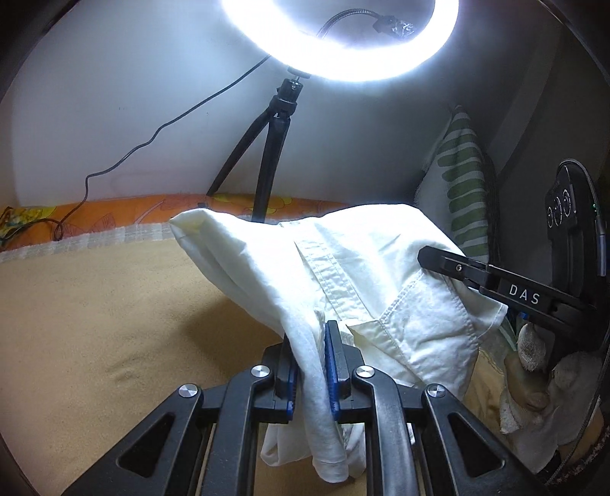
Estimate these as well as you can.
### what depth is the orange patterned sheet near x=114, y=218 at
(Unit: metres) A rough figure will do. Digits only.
0.21

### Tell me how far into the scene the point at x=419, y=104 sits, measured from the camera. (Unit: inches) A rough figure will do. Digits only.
15

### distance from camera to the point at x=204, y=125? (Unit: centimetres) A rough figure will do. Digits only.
24

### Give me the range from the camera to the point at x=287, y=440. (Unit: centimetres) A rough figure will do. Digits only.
10

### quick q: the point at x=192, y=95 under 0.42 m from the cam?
yes

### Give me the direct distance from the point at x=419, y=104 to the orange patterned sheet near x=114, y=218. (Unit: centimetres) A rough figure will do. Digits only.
59

